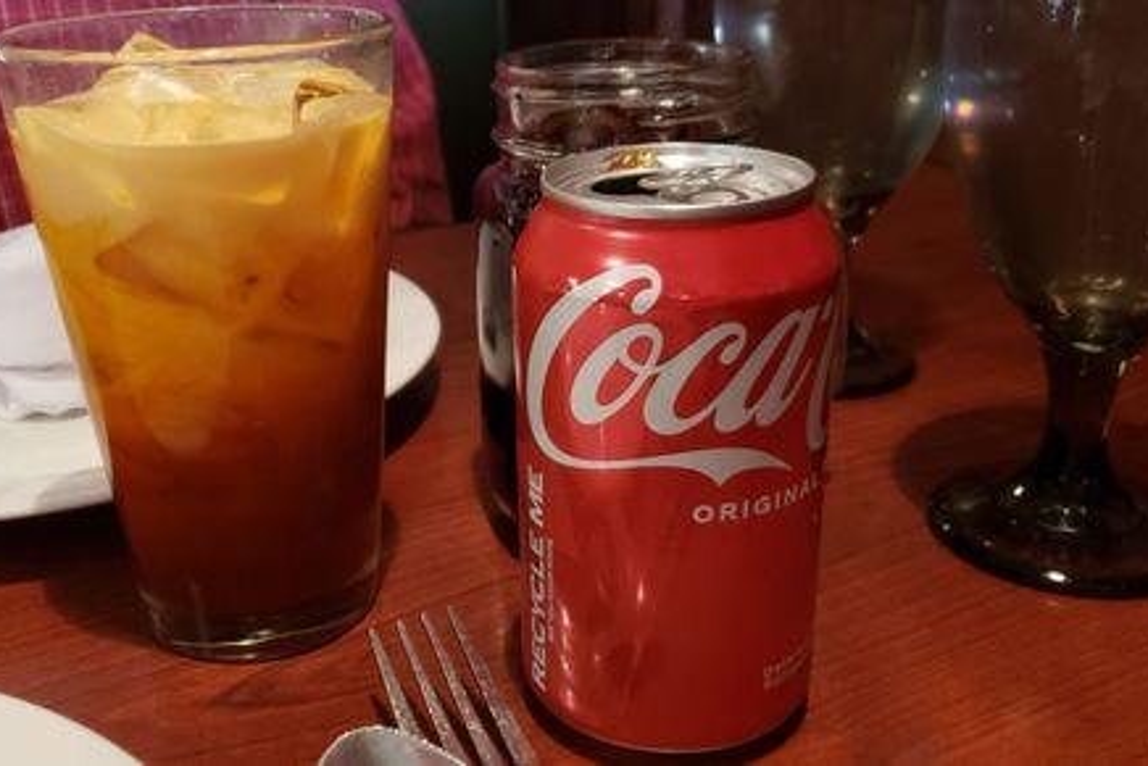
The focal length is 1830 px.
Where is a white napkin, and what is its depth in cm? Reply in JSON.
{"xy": [11, 332], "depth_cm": 53.3}
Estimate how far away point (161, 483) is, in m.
0.419
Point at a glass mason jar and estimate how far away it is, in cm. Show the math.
Position in the image: (575, 125)
Endpoints: (491, 509), (649, 40)
Size in the image = √((649 - 491)² + (509 - 40)²) = 495 px
Physical size ≈ 11.6 cm
Depth = focal length · physical size / size in the image = 1830 · 11.6 / 495 = 42.9 cm
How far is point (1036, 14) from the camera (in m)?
0.419
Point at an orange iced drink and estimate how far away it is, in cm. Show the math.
Position in the image: (227, 330)
Endpoints: (190, 67), (275, 651)
Size in the image = √((275 - 190)² + (651 - 67)²) = 590 px
Physical size ≈ 13.1 cm
Depth = focal length · physical size / size in the image = 1830 · 13.1 / 590 = 40.6 cm
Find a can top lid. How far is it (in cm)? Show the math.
Position in the image: (678, 182)
Endpoints: (543, 182), (814, 182)
Size in the image = 814 - 543 = 271 px
Physical size ≈ 5.5 cm
Depth = focal length · physical size / size in the image = 1830 · 5.5 / 271 = 37.1 cm
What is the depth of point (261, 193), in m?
0.393
